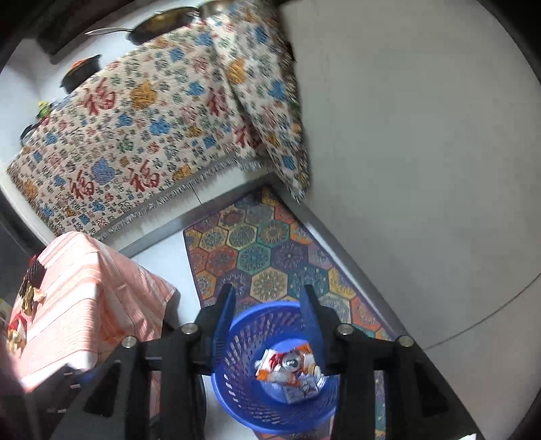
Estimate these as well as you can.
Seen from the camera, the surface at (252, 246) lies at a depth of 31.5 inches.
The actual distance between the patterned cloth near (152, 118) and the hexagon-patterned rug near (257, 250) is close to 24.2 inches.
The z-distance from the camera to the blue perforated basket near (237, 399) is 12.2 inches.
The distance from the camera to the patterned cloth near (152, 118) comes out to 21.4 inches.
Looking at the grey wall near (423, 135) and the hexagon-patterned rug near (257, 250), the one further back is the hexagon-patterned rug.
From the lens, the surface at (172, 227) is about 35.9 inches away.
